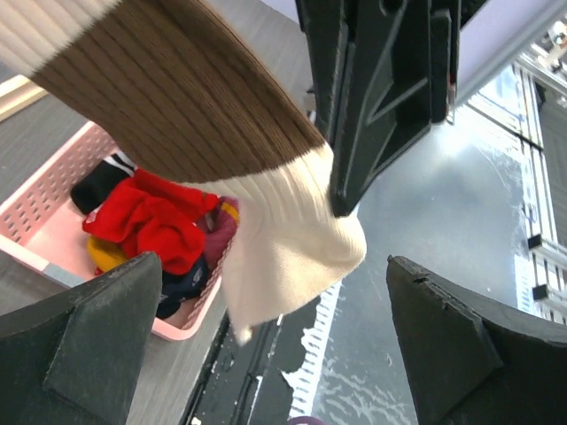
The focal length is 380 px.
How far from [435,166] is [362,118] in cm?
67.2

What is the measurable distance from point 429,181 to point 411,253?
17.8 cm

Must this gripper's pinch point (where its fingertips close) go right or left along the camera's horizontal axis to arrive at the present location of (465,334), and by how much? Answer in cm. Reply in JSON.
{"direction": "right", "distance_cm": 4.5}

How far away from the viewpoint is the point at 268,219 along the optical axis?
14.8 cm

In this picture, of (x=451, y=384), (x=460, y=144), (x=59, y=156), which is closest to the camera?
(x=451, y=384)

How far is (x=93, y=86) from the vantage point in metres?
0.120

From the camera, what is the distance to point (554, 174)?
8.924ft

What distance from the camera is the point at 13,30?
108 millimetres

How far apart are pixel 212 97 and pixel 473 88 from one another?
0.868 meters

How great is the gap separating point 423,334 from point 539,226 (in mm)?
858

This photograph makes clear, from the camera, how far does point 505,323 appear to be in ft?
0.259

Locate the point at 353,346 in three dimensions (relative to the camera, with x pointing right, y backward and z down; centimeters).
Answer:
(9.3, -50.4, 17.7)

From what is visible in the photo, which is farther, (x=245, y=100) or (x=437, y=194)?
(x=437, y=194)

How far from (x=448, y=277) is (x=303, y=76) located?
17.64 inches

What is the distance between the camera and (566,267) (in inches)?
30.23

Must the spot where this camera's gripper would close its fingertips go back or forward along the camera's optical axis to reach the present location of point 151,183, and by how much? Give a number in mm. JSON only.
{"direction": "forward", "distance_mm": 278}

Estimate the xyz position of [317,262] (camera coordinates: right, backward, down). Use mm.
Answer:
(14, -158, 21)

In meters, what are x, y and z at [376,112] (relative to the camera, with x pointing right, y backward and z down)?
(0.038, -0.158, -0.041)

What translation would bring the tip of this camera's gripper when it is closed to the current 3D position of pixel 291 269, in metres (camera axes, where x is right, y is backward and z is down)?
(0.008, -0.007, 0.005)

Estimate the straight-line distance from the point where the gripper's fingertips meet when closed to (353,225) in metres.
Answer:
0.035

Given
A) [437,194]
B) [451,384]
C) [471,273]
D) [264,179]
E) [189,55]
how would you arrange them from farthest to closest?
[437,194] > [471,273] > [264,179] > [189,55] > [451,384]

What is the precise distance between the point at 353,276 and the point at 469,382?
0.481 m

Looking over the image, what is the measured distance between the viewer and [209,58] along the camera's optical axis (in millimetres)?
114

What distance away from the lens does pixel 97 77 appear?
11.7 centimetres

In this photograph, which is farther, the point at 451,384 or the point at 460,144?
the point at 460,144

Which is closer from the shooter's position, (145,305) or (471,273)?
(145,305)

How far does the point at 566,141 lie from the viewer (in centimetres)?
306.6
